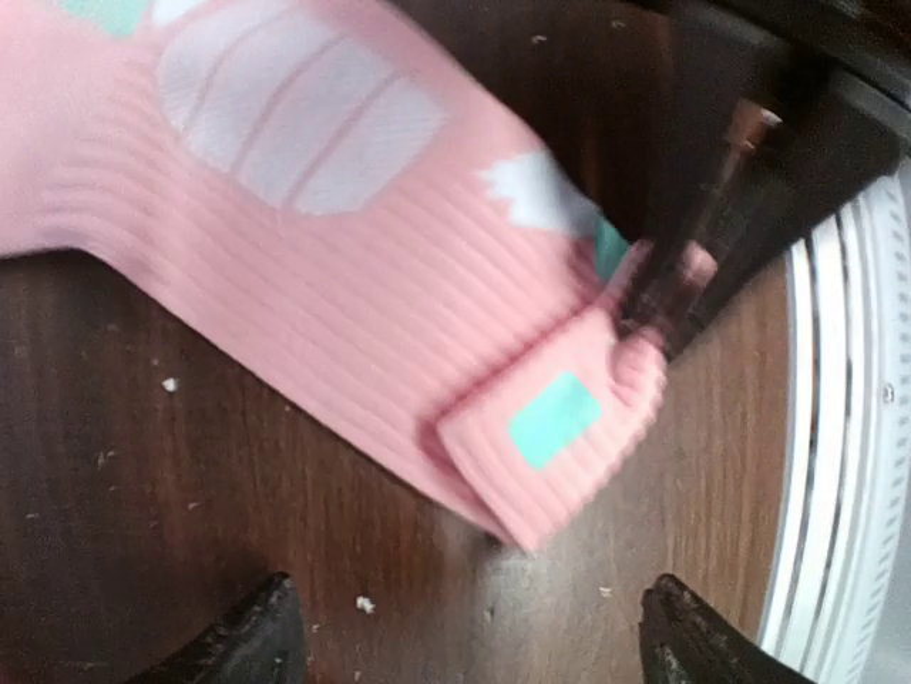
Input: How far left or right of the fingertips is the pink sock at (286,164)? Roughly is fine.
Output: left by 4 cm
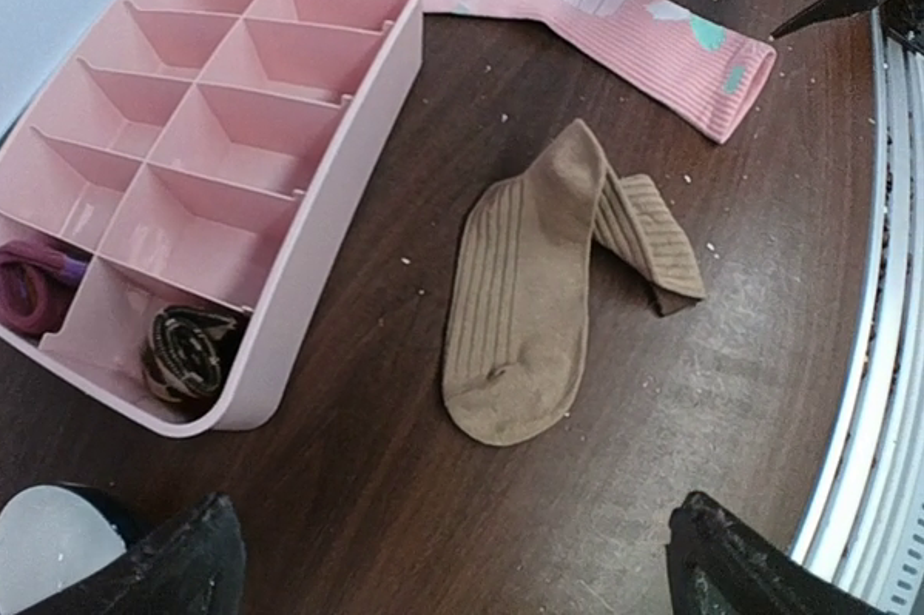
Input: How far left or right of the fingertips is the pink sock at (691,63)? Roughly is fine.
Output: right by 18 cm
